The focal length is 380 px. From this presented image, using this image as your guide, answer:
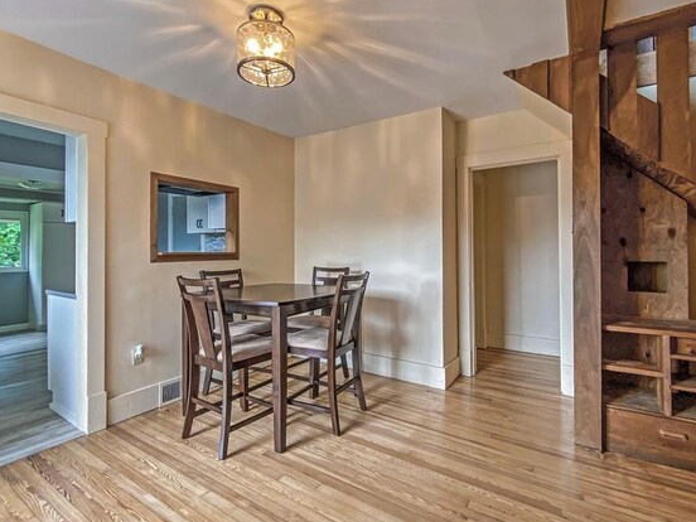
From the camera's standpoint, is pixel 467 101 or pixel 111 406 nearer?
pixel 111 406

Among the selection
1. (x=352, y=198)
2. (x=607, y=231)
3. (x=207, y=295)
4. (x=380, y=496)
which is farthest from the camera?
(x=352, y=198)

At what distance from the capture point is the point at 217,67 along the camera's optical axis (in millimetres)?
2535

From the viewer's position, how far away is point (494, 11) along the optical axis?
192 cm

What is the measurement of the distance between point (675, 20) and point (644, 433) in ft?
7.15

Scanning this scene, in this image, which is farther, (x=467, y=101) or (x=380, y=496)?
(x=467, y=101)

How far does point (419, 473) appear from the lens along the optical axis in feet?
6.35

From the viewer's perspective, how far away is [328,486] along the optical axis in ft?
6.04

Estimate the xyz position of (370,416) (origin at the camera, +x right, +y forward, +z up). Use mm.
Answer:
(157, 2627, -1100)

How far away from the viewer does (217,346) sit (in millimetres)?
2322

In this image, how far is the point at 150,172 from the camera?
286 centimetres

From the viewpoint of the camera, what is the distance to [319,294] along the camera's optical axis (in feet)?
8.34

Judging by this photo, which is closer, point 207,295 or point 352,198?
point 207,295

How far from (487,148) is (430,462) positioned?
2.67 m

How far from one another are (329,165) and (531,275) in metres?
2.59

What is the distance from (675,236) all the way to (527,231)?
6.41 feet

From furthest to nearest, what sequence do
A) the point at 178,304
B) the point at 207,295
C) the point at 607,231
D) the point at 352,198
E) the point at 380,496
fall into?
the point at 352,198, the point at 178,304, the point at 607,231, the point at 207,295, the point at 380,496

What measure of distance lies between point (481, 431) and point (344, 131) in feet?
9.59

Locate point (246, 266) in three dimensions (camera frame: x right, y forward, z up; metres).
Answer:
(-0.98, 3.66, -0.06)

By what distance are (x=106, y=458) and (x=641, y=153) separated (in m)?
3.45

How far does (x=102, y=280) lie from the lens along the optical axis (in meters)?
2.54

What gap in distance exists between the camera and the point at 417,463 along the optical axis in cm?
203

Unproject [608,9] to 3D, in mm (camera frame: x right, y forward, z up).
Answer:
(1317, 1907, 1269)
